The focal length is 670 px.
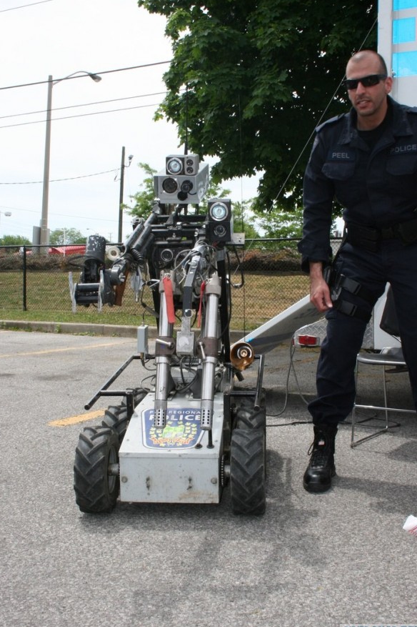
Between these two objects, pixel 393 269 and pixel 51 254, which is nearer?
pixel 393 269

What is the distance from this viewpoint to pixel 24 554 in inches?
109

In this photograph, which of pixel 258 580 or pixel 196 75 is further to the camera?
pixel 196 75

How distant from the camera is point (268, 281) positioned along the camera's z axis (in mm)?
11653

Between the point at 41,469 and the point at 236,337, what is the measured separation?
6.49m

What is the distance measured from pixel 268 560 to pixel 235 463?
19.9 inches

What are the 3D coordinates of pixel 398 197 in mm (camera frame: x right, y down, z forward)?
(950, -577, 3333)

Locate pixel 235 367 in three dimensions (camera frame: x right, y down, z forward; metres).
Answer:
(0.15, 0.29, 3.58)

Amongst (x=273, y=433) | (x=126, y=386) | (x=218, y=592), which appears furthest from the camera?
(x=126, y=386)

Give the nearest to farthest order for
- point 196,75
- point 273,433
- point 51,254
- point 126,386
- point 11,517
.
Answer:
point 11,517, point 273,433, point 126,386, point 196,75, point 51,254

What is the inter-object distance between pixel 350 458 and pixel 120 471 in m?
1.65

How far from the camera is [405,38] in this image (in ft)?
15.8

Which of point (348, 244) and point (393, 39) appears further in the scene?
point (393, 39)

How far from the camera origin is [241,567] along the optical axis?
261 centimetres

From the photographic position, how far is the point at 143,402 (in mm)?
3534

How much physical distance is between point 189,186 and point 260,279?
8.05m

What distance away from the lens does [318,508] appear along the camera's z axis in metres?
3.25

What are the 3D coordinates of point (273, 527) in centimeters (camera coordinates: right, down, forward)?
(29, 95, 300)

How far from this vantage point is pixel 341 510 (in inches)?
126

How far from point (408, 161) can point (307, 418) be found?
8.45ft

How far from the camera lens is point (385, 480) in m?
3.69

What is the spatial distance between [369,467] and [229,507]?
1056mm

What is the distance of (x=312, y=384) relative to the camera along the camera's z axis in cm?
670
